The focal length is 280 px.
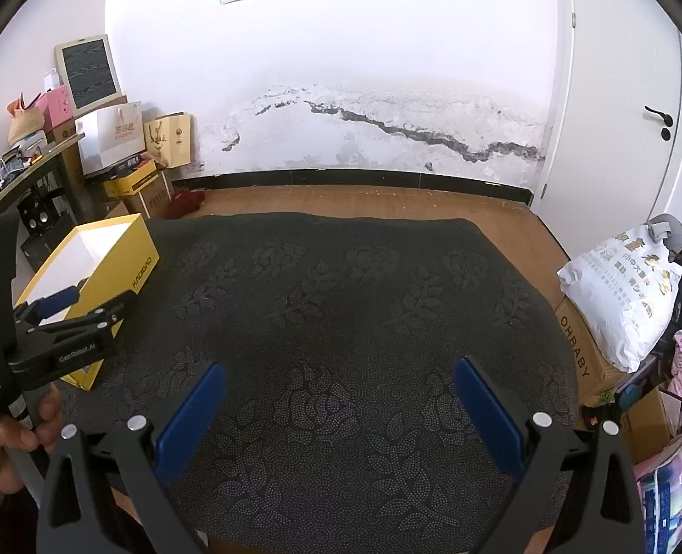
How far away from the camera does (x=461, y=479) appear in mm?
212

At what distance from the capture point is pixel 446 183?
159.5 cm

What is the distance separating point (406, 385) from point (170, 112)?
194.3 centimetres

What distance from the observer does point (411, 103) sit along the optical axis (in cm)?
130.3

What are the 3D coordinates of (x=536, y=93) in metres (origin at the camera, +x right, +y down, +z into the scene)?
(1.143, -1.090, 1.085)

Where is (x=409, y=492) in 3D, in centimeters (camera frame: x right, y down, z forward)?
(6.7, 20.8, 20.8)

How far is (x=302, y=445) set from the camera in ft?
0.820

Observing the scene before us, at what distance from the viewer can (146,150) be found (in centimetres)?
137.0

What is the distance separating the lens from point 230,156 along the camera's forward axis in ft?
5.150

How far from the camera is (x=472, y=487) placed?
20.3 centimetres

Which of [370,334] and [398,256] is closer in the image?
[370,334]

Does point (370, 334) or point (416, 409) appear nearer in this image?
point (416, 409)

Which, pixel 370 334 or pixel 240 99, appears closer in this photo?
pixel 370 334

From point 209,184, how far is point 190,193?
23.8 centimetres

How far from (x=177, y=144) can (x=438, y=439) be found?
1.843m

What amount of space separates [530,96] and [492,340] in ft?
5.435

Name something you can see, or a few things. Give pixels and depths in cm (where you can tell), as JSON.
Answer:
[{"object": "white sack", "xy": [624, 295]}, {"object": "box", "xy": [129, 258], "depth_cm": 38.1}, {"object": "carton", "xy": [583, 350]}]

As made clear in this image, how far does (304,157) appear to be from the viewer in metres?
1.574
